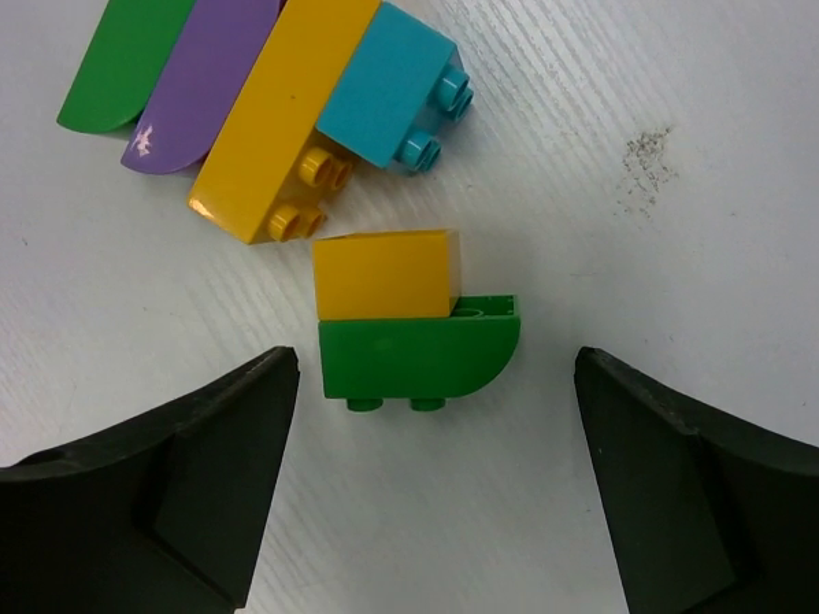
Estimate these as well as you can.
Question: How far do the fingertips need to slide left or right to match up with the plain yellow lego at (x=269, y=169), in inches?
Answer: Left 1.5 inches

Question: If we only count the gripper's forward direction, how far is the plain yellow lego at (x=269, y=169) from the fingertips, in inches?
Answer: 0.7 inches

Question: In 3D, how far are the fingertips from the purple rounded brick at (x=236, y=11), in inches?
Answer: 3.8 inches

